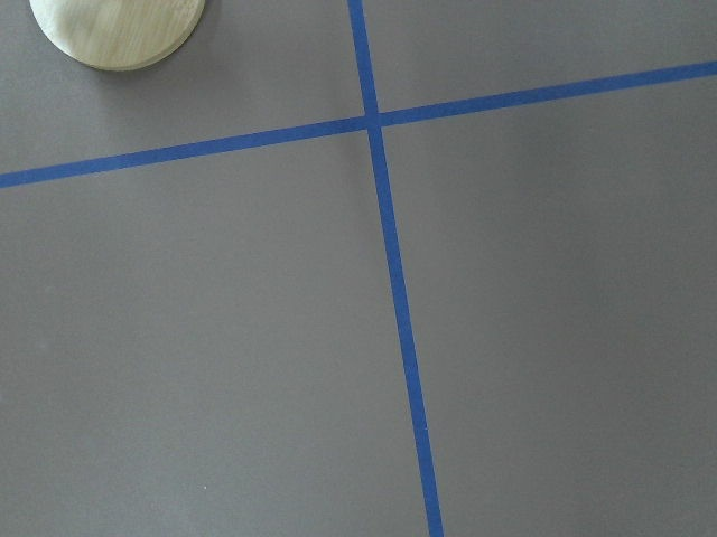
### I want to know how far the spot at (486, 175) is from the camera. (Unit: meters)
0.367 meters

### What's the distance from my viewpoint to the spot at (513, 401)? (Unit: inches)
14.5 inches

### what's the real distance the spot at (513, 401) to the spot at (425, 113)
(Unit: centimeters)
21.2 centimeters

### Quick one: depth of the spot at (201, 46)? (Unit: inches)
14.6 inches

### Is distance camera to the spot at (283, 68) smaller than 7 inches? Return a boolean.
false

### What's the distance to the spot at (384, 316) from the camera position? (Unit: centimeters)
37.0 centimeters

